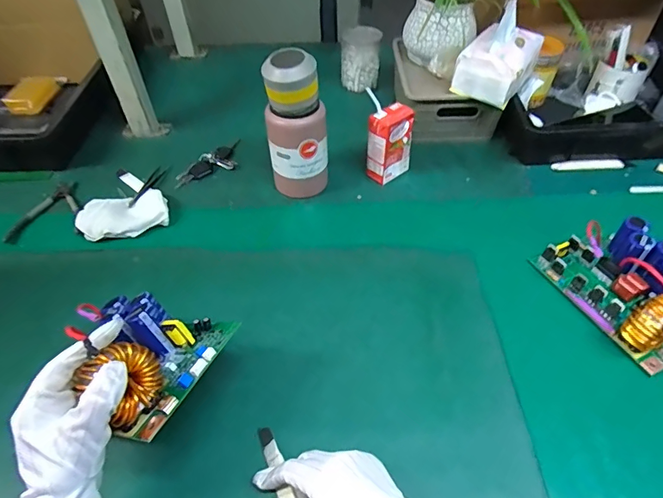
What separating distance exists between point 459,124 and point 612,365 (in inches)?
18.01

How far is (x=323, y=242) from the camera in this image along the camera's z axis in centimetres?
63.3

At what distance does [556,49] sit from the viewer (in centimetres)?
80.6

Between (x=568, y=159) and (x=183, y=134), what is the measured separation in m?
0.672

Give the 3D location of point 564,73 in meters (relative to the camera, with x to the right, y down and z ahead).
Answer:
(0.448, -0.334, 0.854)

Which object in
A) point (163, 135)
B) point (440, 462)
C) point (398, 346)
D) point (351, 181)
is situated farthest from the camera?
point (163, 135)

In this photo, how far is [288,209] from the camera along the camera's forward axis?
0.680 m

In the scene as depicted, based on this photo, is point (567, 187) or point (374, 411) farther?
point (567, 187)

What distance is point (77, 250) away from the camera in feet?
1.944

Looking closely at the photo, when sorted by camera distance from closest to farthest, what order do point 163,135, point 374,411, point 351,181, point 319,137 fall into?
1. point 374,411
2. point 319,137
3. point 351,181
4. point 163,135

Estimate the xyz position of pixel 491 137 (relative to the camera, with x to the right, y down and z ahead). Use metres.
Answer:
(0.283, -0.196, 0.778)

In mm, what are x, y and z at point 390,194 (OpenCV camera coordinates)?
(94, -86, 702)

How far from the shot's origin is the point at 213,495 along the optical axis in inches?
15.17

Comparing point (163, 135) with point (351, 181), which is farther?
point (163, 135)

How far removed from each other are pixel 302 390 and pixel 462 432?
6.88 inches

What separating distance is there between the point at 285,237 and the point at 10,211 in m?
0.422

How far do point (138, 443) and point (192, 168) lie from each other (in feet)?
1.502

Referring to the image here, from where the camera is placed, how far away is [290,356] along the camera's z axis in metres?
0.500

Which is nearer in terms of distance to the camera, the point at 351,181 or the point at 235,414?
the point at 235,414

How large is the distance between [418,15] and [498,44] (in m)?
0.176

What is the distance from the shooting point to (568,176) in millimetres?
719

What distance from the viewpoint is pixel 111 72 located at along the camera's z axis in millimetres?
739

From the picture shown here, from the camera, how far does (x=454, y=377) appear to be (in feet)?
1.565
